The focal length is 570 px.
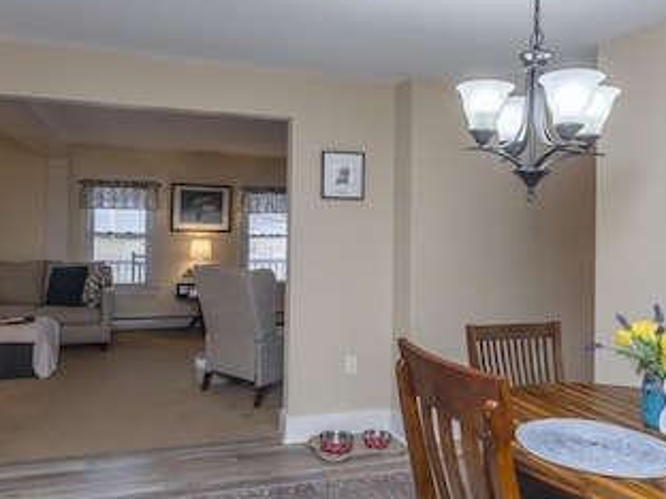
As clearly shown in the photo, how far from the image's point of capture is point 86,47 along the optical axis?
3.09 metres

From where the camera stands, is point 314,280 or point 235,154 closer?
point 314,280

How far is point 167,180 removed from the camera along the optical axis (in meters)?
7.76

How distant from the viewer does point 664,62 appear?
260 cm

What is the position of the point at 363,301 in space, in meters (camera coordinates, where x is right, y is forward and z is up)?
(0.20, 3.83, -0.34)

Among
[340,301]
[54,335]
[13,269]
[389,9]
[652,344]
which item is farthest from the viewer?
[13,269]

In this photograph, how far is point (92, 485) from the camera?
2.98m

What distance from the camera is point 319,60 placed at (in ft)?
10.8

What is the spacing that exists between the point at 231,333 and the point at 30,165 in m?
4.29

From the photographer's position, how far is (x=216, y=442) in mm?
3618

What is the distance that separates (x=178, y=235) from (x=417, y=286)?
16.2 ft

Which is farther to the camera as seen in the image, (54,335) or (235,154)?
(235,154)

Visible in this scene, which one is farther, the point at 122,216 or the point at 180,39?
the point at 122,216

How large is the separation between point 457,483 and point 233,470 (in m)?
2.17

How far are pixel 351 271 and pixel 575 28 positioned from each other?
1917 mm

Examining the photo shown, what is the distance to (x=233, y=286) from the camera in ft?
14.6

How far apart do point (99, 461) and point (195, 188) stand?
16.5 ft

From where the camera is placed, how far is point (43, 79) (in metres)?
3.04

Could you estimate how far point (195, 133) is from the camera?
641 centimetres

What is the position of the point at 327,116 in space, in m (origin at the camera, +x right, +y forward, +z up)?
(-0.04, 3.66, 0.87)

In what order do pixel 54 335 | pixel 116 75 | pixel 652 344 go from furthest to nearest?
1. pixel 54 335
2. pixel 116 75
3. pixel 652 344

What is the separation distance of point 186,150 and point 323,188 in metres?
4.57

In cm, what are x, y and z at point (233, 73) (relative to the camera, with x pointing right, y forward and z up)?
(-61, 342, 108)
